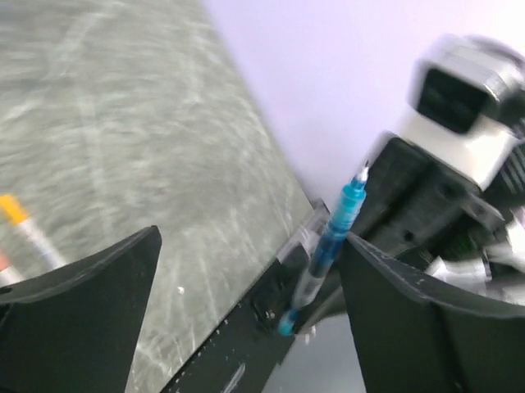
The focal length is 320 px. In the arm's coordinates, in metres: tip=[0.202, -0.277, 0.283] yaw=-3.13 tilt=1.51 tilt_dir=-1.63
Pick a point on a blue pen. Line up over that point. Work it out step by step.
Blue pen: pixel (353, 196)
Where the gripper would land: (40, 320)
Error right in the image: about -0.011 m (measured parallel to the ground, though from here the point appears right of the landing spot)
Error up in the image: about -0.008 m (measured parallel to the ground, though from here the point appears above the landing spot)
Image right, in the arm's axes = (cos(yaw), sin(yaw)) = (cos(-3.13), sin(-3.13)) = (-1.000, -0.012)
Image up, in the arm's axes = (-sin(yaw), cos(yaw)) = (0.012, -1.000)
Move = error right * image right + error up * image up = -0.011 * (-1.000, -0.012) + (-0.008) * (0.012, -1.000) = (0.011, 0.008) m
New position = tip + move = (0.202, -0.277) + (0.011, 0.008) = (0.213, -0.269) m
Length of the move = sqrt(0.011^2 + 0.008^2) = 0.014 m
Lined up to begin with (within 0.02 m)? 0.014 < 0.02, so yes
